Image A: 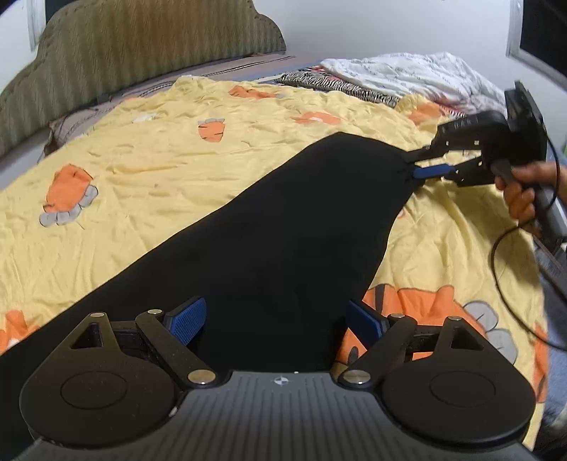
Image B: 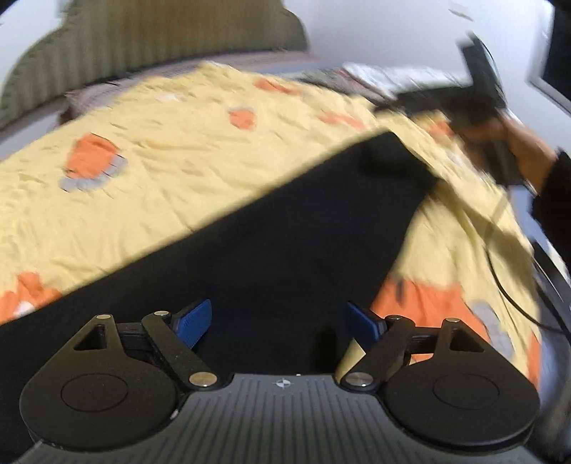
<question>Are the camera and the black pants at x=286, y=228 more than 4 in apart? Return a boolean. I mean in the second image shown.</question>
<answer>true</answer>
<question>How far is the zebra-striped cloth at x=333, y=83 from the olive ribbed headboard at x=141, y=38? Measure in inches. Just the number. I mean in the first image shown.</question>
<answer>38.4</answer>
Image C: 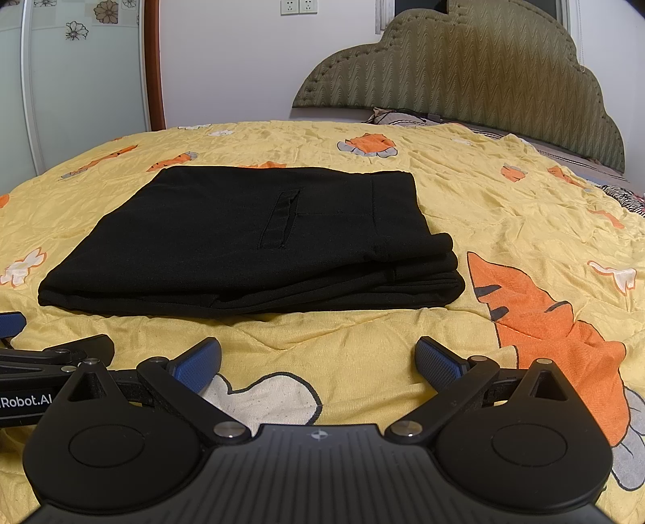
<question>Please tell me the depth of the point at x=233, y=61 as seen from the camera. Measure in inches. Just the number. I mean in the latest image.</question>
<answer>45.2</answer>
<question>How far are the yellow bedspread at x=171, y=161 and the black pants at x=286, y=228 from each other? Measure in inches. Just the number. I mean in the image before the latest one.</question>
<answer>7.2</answer>
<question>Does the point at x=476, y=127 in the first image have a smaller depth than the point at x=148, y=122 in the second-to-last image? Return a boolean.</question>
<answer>true</answer>
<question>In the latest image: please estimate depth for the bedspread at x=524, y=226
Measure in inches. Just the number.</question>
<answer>9.9</answer>
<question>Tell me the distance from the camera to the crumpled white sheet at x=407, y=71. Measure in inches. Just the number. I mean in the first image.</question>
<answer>27.9</answer>
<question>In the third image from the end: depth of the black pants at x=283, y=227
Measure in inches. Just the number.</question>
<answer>8.7</answer>
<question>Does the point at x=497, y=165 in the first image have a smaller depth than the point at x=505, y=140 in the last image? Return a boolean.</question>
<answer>true</answer>
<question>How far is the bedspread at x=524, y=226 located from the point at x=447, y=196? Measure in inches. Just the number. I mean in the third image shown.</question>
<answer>3.7</answer>
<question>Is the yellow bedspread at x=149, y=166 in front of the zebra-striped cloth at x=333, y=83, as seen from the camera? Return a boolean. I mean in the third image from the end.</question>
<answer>true</answer>
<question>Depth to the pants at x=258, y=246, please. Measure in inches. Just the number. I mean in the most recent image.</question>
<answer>7.0</answer>
